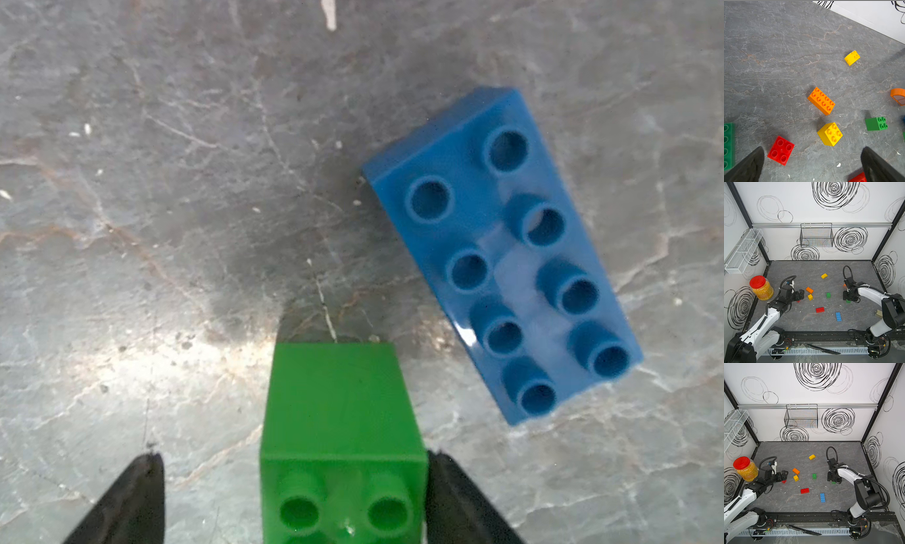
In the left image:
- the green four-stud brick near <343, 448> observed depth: 9.1 cm
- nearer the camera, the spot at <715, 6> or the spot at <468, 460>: the spot at <715, 6>
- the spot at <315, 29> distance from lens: 9.3 cm
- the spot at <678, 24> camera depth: 10.3 cm
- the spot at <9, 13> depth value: 8.4 cm
